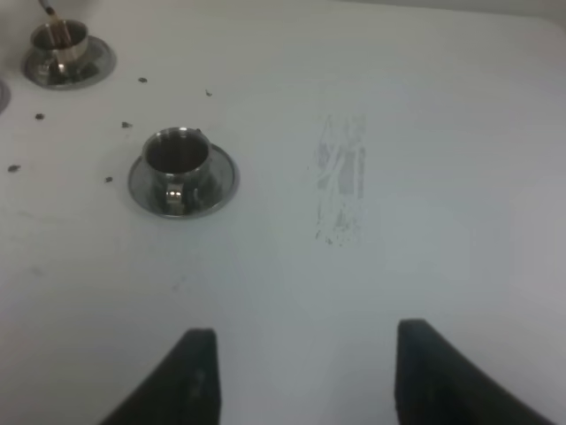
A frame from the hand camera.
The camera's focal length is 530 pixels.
What depth would a depth sensor at the camera report for the surface at (523, 53)? No need to be exact. Don't use digits. -> Sixty-one centimetres.
What depth would a depth sensor at the camera report for the surface at (37, 142)? No need to be exact. Don't use digits. -> Fifty centimetres.
What depth would a depth sensor at the camera report for the surface at (227, 127)? No need to be exact. Don't use digits. -> Fifty-two centimetres.
